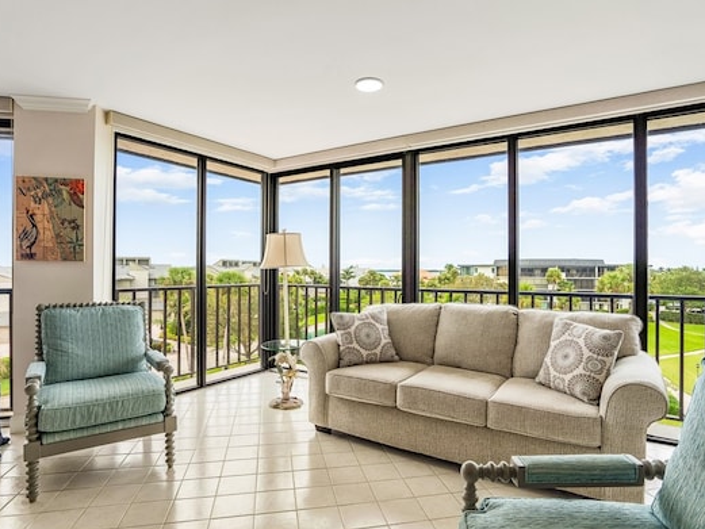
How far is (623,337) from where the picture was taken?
96.8 inches

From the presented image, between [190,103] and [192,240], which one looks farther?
[192,240]

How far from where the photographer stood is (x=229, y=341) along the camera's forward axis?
4.73 meters

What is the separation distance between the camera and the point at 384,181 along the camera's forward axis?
4.29 meters

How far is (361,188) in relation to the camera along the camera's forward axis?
4.44 m

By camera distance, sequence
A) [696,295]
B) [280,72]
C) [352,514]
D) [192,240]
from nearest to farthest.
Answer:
[352,514], [280,72], [696,295], [192,240]

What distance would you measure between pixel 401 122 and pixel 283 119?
3.25 feet

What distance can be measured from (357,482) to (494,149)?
9.44 feet

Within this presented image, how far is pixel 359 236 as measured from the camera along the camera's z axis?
446 centimetres

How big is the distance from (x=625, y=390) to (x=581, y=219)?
183 centimetres

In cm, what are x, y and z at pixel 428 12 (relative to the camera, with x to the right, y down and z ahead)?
(36, -120, 200)

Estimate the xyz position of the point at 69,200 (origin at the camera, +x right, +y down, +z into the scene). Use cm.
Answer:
(-211, -47, 317)

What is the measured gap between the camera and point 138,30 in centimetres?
218

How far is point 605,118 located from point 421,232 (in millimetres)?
1722

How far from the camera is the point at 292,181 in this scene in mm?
4865

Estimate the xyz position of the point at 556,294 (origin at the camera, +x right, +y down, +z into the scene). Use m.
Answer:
(1.78, 0.26, 3.63)

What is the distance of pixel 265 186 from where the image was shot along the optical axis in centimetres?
490

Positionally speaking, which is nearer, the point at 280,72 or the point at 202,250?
the point at 280,72

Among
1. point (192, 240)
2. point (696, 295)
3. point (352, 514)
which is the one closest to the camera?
point (352, 514)

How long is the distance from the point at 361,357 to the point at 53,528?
1920mm

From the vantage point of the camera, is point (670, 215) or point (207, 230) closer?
point (670, 215)

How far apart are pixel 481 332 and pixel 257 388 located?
90.7 inches

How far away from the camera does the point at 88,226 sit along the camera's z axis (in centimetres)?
322
